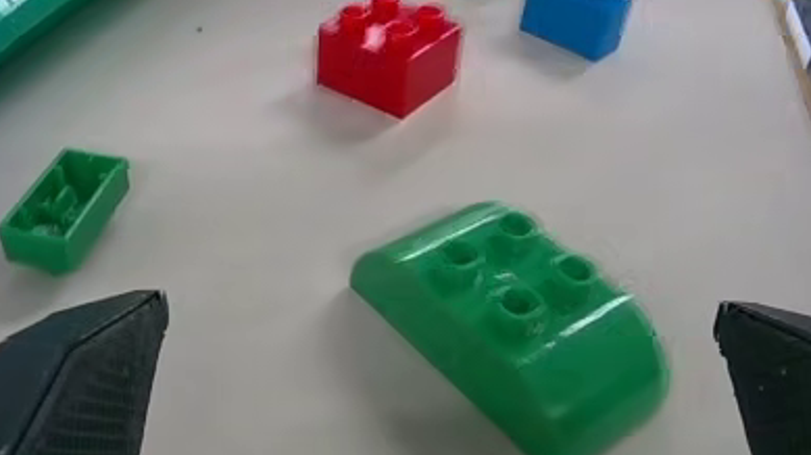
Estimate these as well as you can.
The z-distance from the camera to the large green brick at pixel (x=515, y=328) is 0.149m.
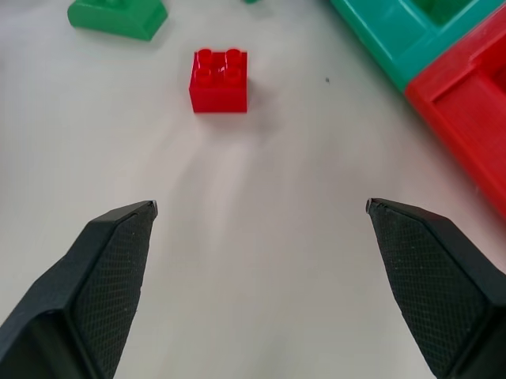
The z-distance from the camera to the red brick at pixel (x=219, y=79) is 0.183m.
